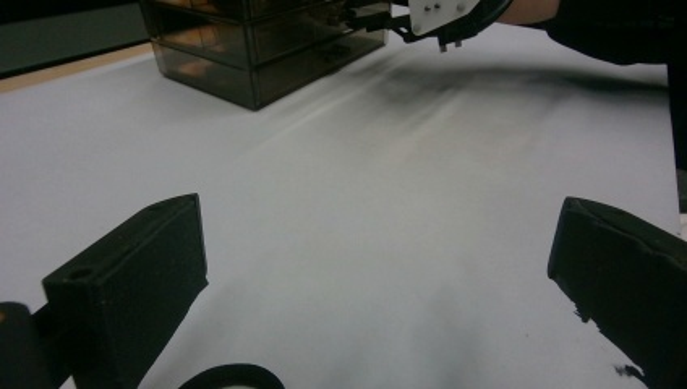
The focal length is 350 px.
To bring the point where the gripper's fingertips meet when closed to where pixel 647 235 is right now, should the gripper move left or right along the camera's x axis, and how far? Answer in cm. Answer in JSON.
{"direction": "right", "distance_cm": 4.9}

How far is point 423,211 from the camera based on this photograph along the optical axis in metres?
0.208

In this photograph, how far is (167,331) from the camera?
7.3 cm

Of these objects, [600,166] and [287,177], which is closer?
[287,177]

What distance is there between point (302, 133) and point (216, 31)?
0.106 m

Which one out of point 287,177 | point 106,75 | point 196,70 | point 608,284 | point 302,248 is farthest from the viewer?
point 106,75

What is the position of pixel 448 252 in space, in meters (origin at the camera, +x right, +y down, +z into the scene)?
(0.056, 0.031, 0.185)

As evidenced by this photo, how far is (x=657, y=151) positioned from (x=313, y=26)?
0.300 metres

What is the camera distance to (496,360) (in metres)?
0.141

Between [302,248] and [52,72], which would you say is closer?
[302,248]

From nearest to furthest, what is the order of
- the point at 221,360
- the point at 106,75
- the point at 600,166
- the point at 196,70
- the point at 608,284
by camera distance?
1. the point at 608,284
2. the point at 221,360
3. the point at 600,166
4. the point at 196,70
5. the point at 106,75

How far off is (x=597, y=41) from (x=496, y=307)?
12.32 inches

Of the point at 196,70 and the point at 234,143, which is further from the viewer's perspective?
the point at 196,70

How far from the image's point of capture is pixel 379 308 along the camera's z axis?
0.157 meters

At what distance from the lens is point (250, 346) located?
5.59 inches

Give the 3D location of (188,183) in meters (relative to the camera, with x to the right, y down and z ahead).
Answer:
(-0.096, -0.006, 0.221)

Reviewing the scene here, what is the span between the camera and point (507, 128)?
289mm

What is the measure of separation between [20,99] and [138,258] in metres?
0.348

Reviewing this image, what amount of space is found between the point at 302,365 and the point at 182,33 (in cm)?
28.6

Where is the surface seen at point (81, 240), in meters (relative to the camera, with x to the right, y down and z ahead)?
(-0.136, 0.024, 0.181)

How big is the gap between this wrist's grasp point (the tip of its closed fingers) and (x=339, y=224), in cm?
8.6

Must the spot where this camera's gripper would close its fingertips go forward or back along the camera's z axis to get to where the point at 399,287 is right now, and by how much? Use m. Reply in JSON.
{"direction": "forward", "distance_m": 0.054}

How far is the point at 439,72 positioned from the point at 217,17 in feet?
0.761

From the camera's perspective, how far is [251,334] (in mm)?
146

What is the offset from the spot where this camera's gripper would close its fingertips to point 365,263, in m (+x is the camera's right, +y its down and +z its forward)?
(0.001, 0.028, 0.065)

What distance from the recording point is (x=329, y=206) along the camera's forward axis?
0.682ft

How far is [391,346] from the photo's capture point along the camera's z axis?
14.4 cm
